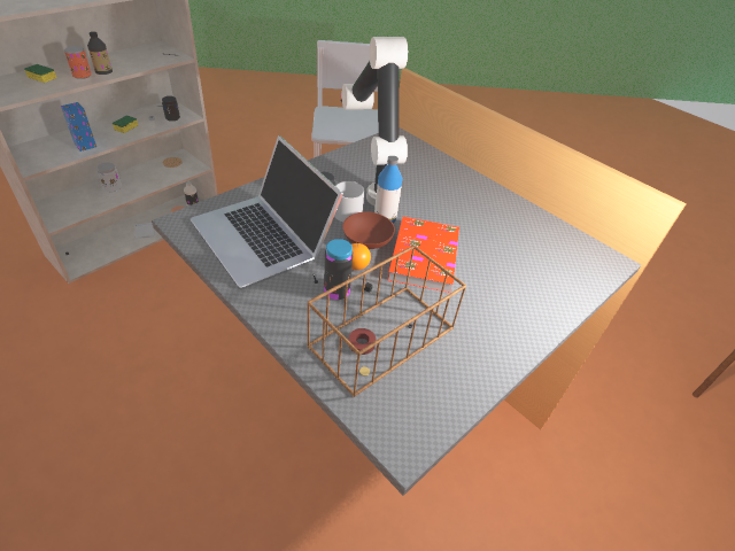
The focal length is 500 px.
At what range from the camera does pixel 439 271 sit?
1.319 metres

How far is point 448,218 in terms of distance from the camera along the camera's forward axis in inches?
60.76

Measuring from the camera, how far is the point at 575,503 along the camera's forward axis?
1.895 metres

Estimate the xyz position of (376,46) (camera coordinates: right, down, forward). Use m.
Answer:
(0.023, -0.611, 1.330)

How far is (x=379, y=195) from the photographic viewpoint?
4.719 feet

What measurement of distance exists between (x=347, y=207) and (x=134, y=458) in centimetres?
128.6

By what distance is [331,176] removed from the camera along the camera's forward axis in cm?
147.1

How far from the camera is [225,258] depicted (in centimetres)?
131.6

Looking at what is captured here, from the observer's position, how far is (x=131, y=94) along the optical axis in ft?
8.204

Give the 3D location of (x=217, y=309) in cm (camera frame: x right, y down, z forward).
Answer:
(-73.5, 16.6, 244.3)

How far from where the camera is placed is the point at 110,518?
172.6 centimetres

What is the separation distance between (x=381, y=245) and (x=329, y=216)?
17.3cm

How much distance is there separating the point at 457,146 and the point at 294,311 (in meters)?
0.925

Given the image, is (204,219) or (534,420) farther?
(534,420)

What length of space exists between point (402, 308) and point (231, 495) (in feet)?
3.544

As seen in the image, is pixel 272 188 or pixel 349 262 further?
pixel 272 188

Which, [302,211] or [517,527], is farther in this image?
[517,527]
